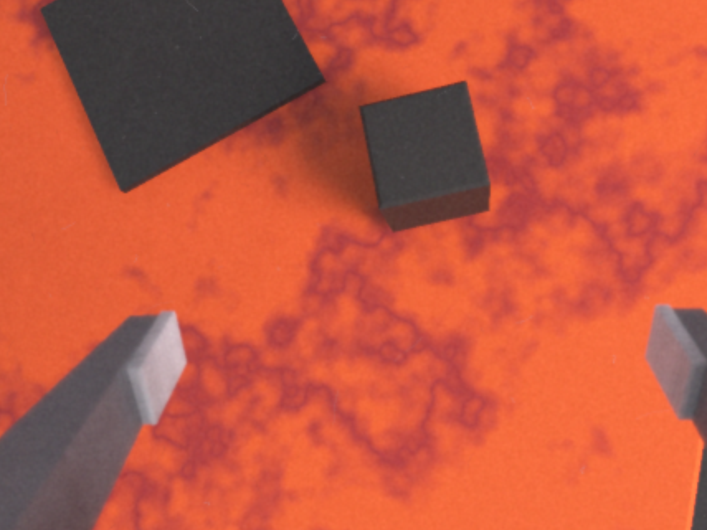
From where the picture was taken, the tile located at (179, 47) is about 238 mm away.
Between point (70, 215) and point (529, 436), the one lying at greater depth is point (70, 215).
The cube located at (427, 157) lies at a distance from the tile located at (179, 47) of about 112 mm.
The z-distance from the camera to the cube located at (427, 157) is 183 mm.
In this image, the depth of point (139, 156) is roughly 234 mm.
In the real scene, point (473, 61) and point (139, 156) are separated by 123 mm, point to point.
